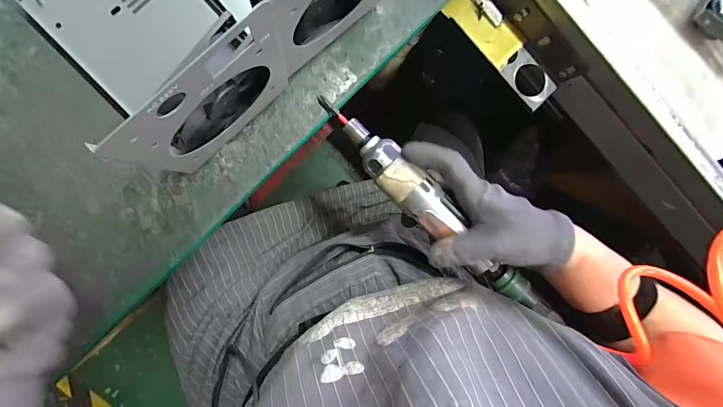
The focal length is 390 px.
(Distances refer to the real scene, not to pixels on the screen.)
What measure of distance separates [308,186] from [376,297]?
0.640 m

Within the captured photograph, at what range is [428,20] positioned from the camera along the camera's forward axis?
0.379m

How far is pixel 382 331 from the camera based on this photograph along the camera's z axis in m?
0.311

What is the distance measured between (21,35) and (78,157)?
109 millimetres

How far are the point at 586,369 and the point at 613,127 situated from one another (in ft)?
1.095

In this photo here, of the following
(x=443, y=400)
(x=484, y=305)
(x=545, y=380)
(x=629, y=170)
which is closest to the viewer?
(x=443, y=400)

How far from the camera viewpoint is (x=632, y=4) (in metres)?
0.408

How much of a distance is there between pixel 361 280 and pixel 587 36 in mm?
344

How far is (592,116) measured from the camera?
18.83 inches

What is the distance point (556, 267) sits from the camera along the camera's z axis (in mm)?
322

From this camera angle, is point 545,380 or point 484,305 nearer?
point 545,380

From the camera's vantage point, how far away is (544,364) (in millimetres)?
258

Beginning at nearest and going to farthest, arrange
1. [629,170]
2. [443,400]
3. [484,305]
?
1. [443,400]
2. [484,305]
3. [629,170]

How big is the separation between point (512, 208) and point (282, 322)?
0.830 ft

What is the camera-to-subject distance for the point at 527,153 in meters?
1.088

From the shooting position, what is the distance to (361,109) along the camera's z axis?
1.071 m

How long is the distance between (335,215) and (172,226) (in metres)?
0.263

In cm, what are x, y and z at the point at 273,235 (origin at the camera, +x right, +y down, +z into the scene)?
(-12.1, 4.4, 53.5)

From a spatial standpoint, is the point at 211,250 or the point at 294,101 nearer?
the point at 294,101

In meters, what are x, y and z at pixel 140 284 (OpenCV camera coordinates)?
(-0.195, 0.071, 0.343)

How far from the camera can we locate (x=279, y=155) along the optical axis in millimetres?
354

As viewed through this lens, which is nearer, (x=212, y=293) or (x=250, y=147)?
(x=250, y=147)

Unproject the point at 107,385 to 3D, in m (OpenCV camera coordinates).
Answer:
(-0.696, 0.498, 1.067)
